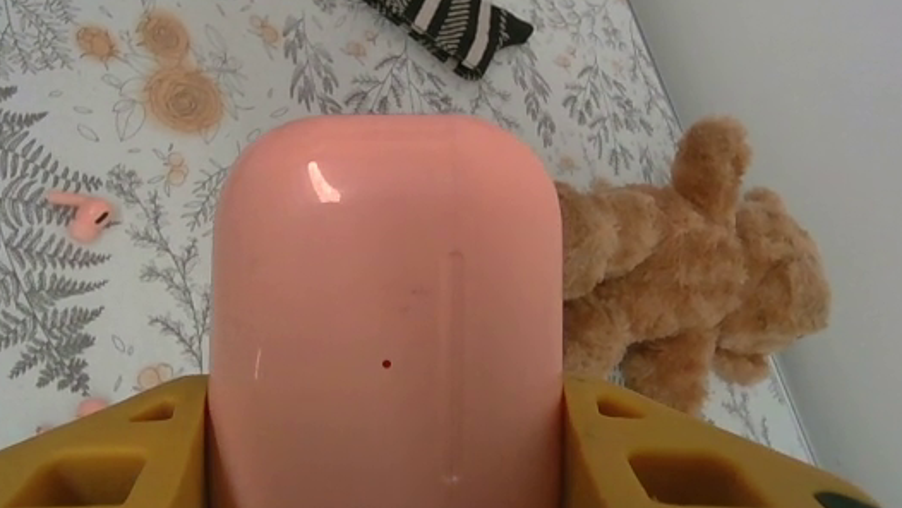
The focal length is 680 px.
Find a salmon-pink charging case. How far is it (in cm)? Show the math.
Location: (384, 400)
Endpoints: (211, 349), (561, 349)
Span in pixels = 561 − 211 = 350 px
Actual span ≈ 4.3 cm
Depth = focal length × actual span ÷ span in pixels = 680 × 4.3 ÷ 350 = 8.4 cm
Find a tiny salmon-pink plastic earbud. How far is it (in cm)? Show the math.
Location: (91, 211)
Endpoints: (73, 192), (100, 235)
Span in pixels = √((100 − 73)² + (235 − 192)²) = 51 px
Actual span ≈ 2.4 cm
Depth = focal length × actual span ÷ span in pixels = 680 × 2.4 ÷ 51 = 32.0 cm
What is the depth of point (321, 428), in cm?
7.8
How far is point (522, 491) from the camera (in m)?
0.07
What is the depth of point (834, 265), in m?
0.56
